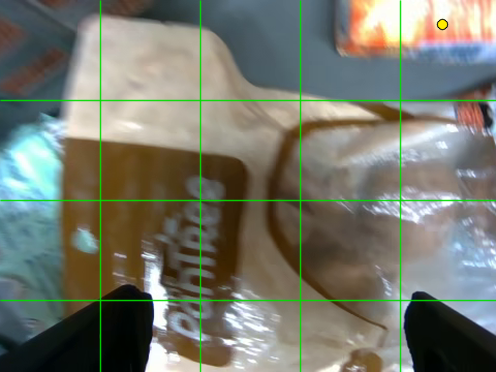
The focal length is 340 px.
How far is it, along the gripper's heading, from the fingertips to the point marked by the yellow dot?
Around 2.6 in

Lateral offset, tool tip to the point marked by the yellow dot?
Right: 2.4 in

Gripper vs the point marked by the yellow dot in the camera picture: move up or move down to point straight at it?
Up

